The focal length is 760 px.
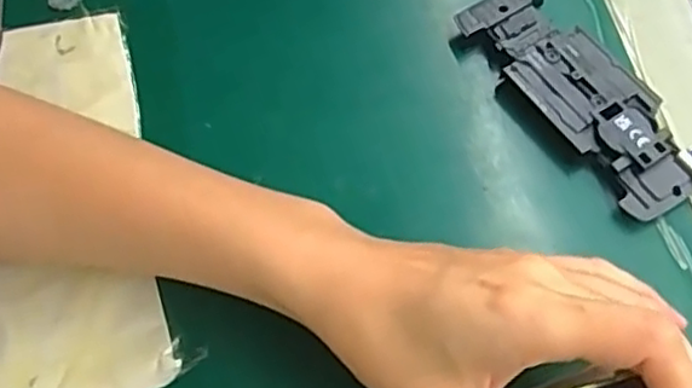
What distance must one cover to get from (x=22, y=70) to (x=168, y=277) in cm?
13.9

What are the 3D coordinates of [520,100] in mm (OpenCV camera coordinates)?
(81, -44, 353)

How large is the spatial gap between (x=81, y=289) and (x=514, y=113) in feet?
0.670

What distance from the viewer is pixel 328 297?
257 millimetres

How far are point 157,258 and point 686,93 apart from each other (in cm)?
24.1

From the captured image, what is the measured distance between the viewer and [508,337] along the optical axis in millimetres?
233

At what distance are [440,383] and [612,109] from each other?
6.05 inches

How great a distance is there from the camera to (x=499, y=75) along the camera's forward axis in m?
0.356

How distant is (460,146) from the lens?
343mm

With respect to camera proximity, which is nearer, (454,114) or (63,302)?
(63,302)

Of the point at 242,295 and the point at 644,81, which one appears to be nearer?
the point at 242,295

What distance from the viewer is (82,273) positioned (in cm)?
31.3

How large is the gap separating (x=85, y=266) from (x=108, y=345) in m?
0.032

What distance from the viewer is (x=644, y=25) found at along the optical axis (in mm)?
363

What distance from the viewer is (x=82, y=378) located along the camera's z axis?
299 mm

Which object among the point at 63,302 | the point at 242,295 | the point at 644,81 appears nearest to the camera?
the point at 242,295

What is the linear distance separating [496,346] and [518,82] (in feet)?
0.472

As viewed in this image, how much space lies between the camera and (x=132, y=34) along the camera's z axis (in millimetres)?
360

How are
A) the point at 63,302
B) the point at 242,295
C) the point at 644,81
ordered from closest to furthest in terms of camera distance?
1. the point at 242,295
2. the point at 63,302
3. the point at 644,81

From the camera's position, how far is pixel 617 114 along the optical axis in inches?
13.00

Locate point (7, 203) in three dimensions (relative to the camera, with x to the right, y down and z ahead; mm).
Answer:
(-129, 3, 288)

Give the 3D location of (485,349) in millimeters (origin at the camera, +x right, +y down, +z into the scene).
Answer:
(42, 46, 237)
